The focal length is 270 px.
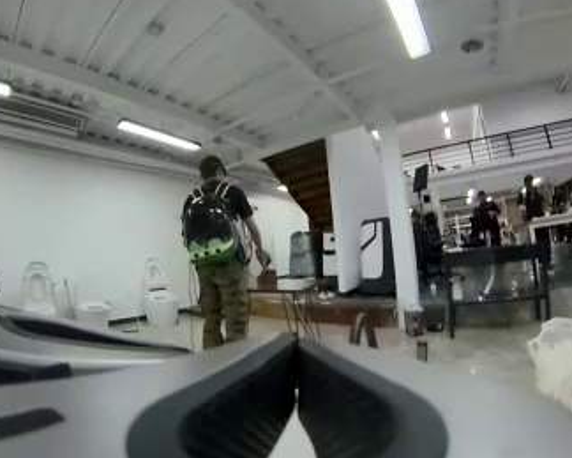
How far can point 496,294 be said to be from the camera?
2.202 m

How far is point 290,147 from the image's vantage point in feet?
13.244

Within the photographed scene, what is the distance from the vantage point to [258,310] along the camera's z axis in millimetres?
4234

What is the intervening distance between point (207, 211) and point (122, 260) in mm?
3096

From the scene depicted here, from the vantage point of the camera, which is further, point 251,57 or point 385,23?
point 251,57

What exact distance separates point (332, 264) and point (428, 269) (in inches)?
60.35

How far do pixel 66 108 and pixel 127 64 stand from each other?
3.566 ft

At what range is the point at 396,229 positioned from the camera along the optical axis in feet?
9.637

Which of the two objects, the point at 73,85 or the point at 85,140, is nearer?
the point at 73,85

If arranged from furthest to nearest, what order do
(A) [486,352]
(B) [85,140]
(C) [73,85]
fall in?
(B) [85,140]
(C) [73,85]
(A) [486,352]

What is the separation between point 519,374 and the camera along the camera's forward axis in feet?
4.573

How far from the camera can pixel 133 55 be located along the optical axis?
6.793 ft

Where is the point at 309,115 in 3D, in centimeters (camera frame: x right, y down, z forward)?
(33.5, -162.2, 359.0)

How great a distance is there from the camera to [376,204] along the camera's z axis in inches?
184.86

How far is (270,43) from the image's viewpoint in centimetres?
191.2

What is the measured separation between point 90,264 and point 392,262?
167.79 inches

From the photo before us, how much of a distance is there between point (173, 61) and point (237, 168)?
296.6 cm

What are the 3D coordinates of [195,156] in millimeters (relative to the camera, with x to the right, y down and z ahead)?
(-1687, -1310, 4658)

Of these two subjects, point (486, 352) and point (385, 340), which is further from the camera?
point (385, 340)

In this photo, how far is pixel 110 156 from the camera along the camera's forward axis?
3501 mm

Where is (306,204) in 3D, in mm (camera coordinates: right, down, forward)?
(412, -501, 5376)

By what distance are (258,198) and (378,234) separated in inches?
118.93

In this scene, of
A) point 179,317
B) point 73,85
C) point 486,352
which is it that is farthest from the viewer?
point 179,317
